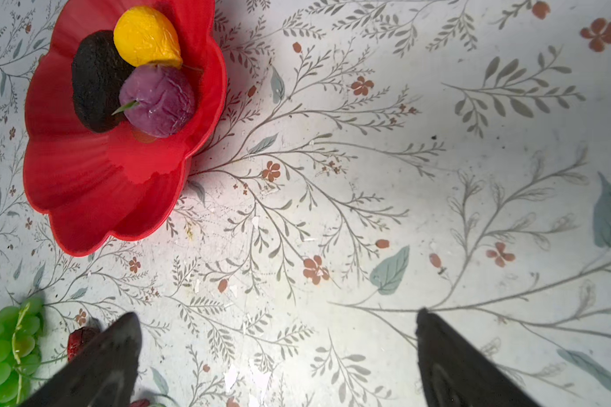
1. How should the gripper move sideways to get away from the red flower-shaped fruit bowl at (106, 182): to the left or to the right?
right
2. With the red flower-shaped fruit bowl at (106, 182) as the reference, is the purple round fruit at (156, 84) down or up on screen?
up
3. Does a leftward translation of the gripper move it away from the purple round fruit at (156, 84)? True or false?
False.
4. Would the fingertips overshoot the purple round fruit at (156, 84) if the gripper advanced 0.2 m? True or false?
True.
